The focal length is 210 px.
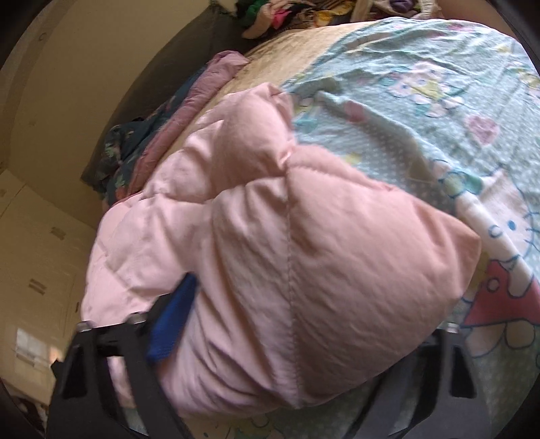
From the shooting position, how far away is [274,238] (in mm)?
73

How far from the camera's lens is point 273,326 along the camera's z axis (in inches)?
2.65

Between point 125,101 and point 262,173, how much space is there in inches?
81.35

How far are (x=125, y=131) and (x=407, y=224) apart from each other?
1618 mm

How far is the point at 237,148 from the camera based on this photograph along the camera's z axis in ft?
0.313

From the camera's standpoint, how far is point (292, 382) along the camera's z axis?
0.060m

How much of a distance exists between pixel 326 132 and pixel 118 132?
1.446m

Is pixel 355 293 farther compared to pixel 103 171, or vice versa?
pixel 103 171

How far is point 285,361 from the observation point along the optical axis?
0.063m

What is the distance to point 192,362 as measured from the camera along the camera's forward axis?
7.4 centimetres

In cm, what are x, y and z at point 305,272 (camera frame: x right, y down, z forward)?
(1.1, 1.6, 6.3)

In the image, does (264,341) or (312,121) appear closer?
(264,341)

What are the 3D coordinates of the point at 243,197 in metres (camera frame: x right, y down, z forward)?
(-0.011, -0.011, 0.090)

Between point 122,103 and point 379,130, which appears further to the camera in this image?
point 122,103

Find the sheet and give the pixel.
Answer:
(438,118)

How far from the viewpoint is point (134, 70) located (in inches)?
47.94

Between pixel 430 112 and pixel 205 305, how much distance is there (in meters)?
0.203

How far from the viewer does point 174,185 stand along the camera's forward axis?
14.5cm
